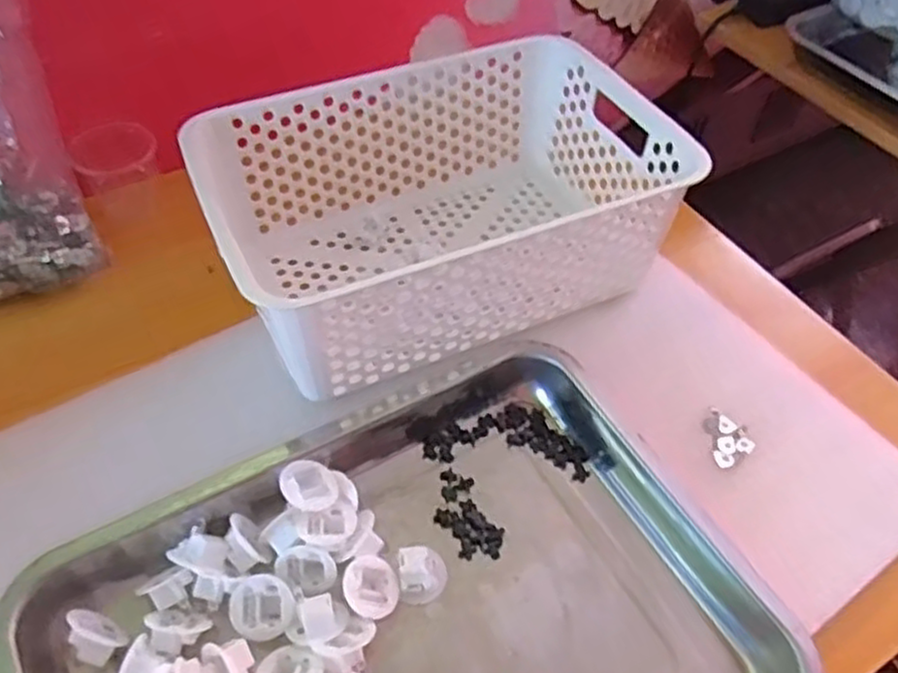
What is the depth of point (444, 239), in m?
0.507
